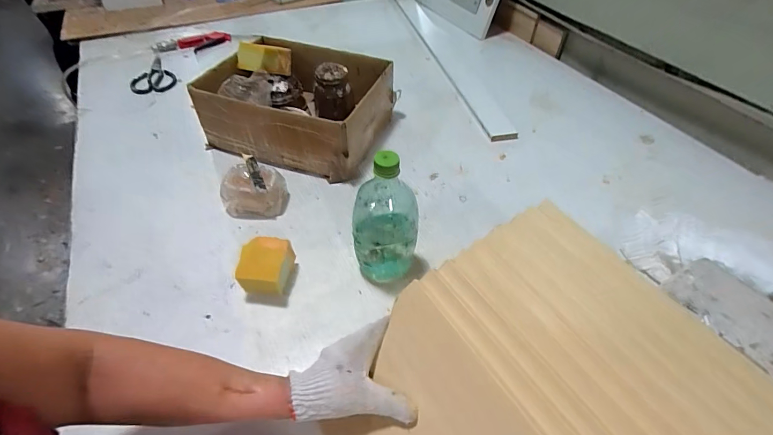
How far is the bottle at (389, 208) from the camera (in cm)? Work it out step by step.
Opposite edges: (384, 149), (384, 283)
True size ≈ 17.9 cm
Size in the image = 283 − 149 = 134 px
Focal length ≈ 390 px
Depth = focal length × true size ÷ size in the image = 390 × 17.9 ÷ 134 = 52.1 cm
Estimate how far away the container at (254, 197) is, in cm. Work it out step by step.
Opposite edges: (219, 190), (288, 191)
True size ≈ 11.5 cm
Size in the image = √((288 − 219)² + (191 − 190)²) = 69 px
Depth = focal length × true size ÷ size in the image = 390 × 11.5 ÷ 69 = 65.0 cm
